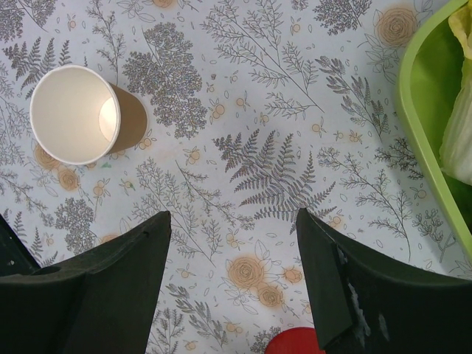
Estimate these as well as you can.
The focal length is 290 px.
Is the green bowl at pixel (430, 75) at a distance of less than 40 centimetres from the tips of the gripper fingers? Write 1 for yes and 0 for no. 1
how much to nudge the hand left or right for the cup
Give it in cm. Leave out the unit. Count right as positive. -16.8
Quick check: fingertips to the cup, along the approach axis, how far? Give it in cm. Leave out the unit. 17.6
